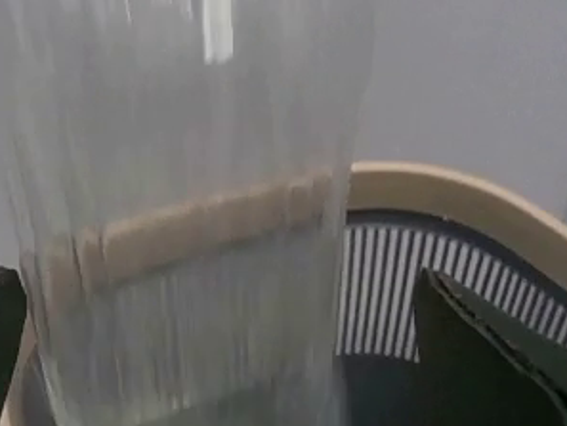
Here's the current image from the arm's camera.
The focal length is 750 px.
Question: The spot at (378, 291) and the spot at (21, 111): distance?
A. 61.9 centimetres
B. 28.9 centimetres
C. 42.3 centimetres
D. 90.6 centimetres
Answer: B.

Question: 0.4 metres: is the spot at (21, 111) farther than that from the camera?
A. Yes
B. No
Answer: A.

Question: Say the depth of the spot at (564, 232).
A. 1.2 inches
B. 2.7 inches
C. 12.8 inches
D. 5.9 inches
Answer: C.

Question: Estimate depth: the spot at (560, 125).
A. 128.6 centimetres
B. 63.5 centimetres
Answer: B.

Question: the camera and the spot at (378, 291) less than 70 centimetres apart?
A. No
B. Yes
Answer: B.

